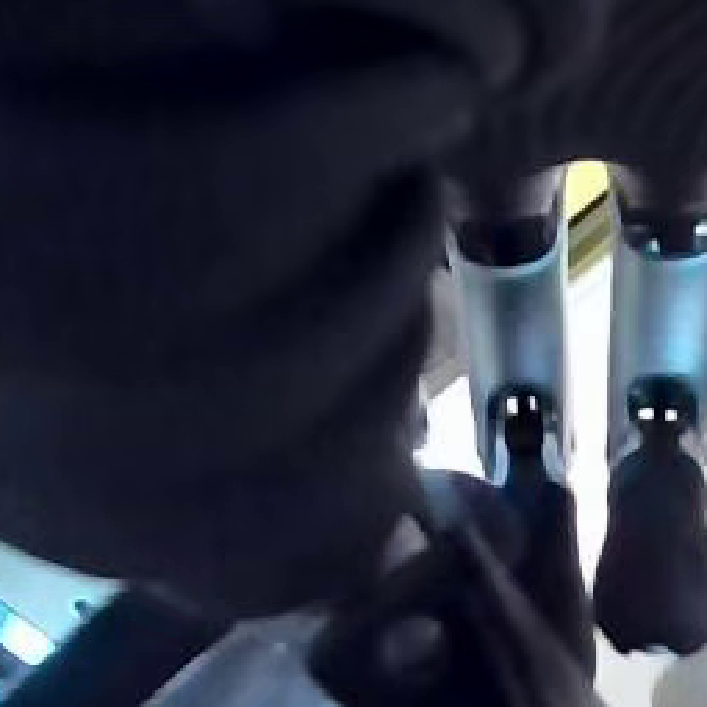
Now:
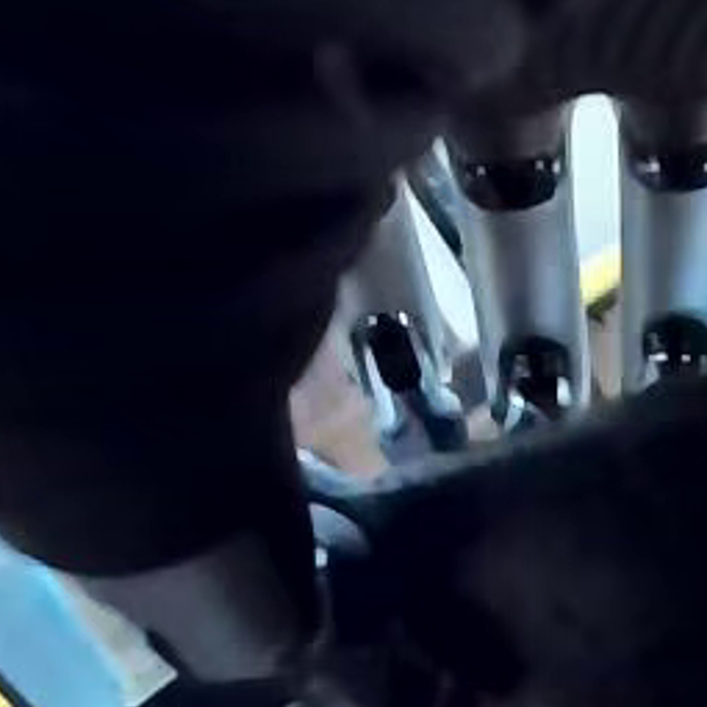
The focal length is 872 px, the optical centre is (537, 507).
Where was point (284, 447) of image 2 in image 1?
on the gripper
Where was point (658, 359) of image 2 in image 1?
on the gripper
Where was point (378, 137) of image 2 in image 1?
on the gripper
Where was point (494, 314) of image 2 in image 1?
moved
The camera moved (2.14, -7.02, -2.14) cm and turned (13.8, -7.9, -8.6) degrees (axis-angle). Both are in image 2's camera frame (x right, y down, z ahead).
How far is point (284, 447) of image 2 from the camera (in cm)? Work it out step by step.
Match in image 1: it moves with the camera, so can't triangulate
Depth by eye ~ 7.6 cm
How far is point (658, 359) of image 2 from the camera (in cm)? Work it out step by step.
Match in image 1: it moves with the camera, so can't triangulate
Depth by eye ~ 12.8 cm
